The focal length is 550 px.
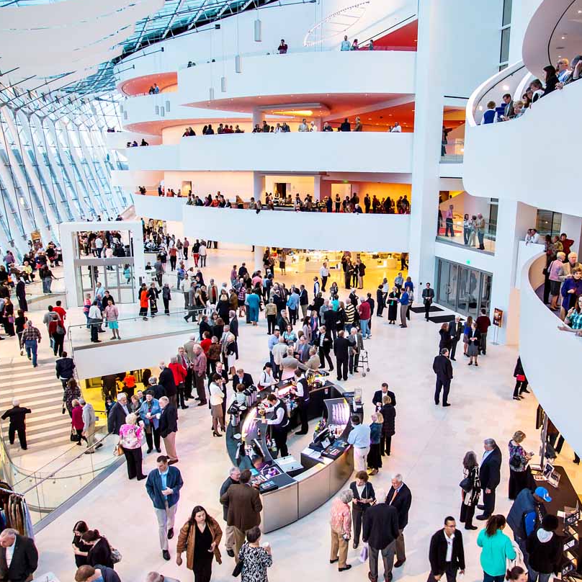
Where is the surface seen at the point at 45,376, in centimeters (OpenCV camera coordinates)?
(-686, 238, 1529)

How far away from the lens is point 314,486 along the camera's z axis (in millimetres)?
8351

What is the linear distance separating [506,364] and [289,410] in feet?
23.8

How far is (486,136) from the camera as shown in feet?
38.9

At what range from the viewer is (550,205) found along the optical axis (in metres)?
7.64

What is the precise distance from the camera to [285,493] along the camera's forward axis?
7.93m

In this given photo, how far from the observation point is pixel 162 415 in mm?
9177

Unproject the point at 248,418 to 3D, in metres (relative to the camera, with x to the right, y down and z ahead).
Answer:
(-0.77, 2.30, 9.96)

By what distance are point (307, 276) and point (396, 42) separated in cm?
1163

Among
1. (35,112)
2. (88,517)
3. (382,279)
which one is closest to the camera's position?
(88,517)

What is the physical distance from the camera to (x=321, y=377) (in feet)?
38.3

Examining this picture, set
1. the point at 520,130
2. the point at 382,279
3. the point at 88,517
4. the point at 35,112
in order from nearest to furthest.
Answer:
the point at 88,517 < the point at 520,130 < the point at 382,279 < the point at 35,112

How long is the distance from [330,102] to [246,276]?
33.1 ft

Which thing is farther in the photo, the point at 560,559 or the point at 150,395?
the point at 150,395

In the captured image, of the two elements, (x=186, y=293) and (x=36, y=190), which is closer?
(x=186, y=293)

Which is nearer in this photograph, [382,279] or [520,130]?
[520,130]

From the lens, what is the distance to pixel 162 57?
34.6 meters

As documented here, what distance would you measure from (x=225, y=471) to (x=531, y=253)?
1044cm

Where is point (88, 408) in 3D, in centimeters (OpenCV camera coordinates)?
(-414, 240, 1117)

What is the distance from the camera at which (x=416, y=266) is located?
21.6m

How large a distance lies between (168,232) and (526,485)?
33.7 meters

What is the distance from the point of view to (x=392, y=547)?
677 centimetres

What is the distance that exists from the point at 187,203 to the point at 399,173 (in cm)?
1080
